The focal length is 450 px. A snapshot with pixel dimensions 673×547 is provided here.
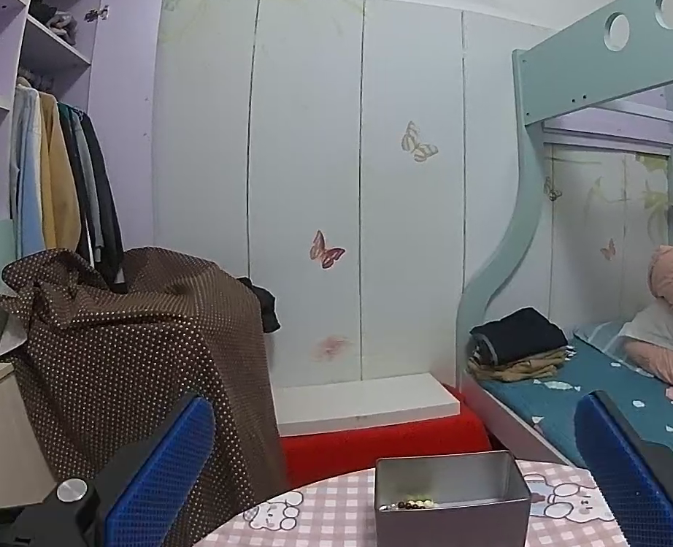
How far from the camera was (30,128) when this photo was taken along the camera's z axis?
933 mm

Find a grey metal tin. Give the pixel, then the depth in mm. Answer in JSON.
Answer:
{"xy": [450, 525], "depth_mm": 354}

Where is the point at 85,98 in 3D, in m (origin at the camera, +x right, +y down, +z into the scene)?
(-0.921, -0.610, 1.358)

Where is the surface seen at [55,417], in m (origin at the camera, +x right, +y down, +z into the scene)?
(-0.646, 0.318, 0.843)

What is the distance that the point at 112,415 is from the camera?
0.84 metres

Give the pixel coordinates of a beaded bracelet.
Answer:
(417, 504)

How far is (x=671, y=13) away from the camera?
31.83 inches

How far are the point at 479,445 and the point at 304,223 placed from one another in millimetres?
993

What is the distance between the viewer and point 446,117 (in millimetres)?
1622

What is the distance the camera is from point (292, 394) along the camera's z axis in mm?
1611

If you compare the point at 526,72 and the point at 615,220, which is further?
the point at 615,220

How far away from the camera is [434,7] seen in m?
1.56

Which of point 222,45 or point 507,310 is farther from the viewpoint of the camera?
point 507,310

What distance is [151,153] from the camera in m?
1.48

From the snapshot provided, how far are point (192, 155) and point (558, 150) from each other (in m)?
1.46

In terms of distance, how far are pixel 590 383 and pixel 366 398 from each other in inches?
31.00

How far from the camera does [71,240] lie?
1.10 metres

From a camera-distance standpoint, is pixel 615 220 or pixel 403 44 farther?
pixel 615 220

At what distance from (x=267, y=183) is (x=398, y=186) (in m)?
0.48
